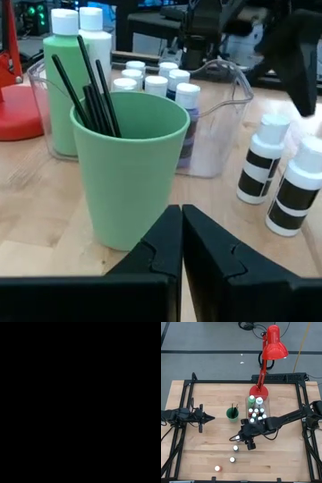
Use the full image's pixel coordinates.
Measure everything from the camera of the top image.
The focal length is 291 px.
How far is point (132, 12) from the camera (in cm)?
106.9
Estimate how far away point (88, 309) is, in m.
0.04
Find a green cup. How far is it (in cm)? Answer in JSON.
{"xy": [133, 165], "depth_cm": 19.6}
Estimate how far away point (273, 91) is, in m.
0.67
